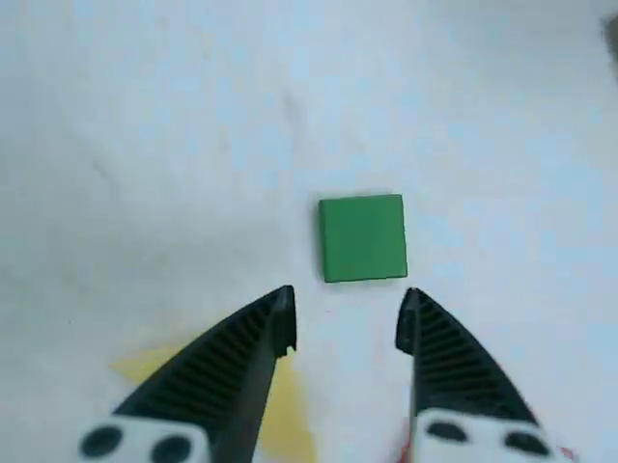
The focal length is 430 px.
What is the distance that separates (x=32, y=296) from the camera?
18.4 cm

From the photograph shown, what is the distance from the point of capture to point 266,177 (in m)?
0.188

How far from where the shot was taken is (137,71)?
186 millimetres

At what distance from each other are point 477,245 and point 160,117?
0.147 meters

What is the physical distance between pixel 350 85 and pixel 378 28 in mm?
28

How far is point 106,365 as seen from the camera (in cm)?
18.5

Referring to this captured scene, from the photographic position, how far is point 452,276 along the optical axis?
0.190 m

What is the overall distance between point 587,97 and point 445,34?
6.9 centimetres

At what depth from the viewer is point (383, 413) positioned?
0.191 metres

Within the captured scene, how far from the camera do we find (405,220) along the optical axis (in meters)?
0.189

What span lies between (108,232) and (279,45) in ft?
0.357

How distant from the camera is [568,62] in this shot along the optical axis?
19.2 centimetres

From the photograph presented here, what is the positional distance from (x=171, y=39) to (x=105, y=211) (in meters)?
0.079

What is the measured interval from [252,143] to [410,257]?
85mm

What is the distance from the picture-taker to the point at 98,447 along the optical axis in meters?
0.071

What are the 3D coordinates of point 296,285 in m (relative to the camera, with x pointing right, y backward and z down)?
(-0.009, -0.188, 0.023)

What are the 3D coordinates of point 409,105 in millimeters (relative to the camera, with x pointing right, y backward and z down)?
(40, -191, -55)

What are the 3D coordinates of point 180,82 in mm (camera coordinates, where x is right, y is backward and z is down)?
(-59, -187, -64)
